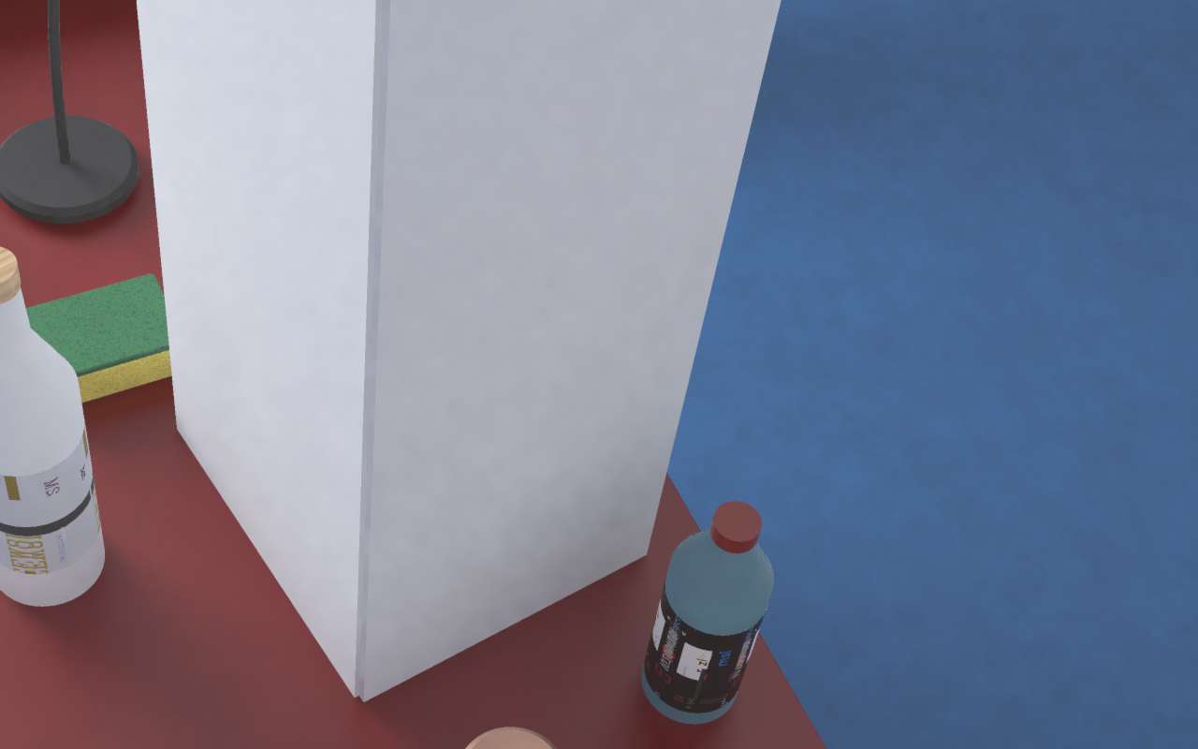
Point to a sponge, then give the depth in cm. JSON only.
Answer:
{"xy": [109, 335], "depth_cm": 138.2}

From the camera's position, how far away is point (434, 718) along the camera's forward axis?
125.8 cm

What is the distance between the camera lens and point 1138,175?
2.98 m

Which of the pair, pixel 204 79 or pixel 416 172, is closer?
pixel 416 172

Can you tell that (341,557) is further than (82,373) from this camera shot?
No

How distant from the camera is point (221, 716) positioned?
4.071 feet

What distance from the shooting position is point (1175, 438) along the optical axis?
2642 mm

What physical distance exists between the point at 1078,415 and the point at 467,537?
1.65 meters

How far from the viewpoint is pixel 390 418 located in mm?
1030

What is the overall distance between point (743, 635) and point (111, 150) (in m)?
0.68

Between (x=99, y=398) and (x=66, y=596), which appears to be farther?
(x=99, y=398)

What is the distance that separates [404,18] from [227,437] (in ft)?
1.74

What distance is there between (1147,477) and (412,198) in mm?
1901

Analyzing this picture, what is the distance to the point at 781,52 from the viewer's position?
3.06 m

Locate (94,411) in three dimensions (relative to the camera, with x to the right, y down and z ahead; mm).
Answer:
(-369, 27, 1383)

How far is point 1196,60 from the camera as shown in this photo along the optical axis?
3.17 meters

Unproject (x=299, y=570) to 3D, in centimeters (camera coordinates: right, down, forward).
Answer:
(-19.8, 13.0, 125.2)

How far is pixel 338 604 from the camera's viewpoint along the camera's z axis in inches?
47.49
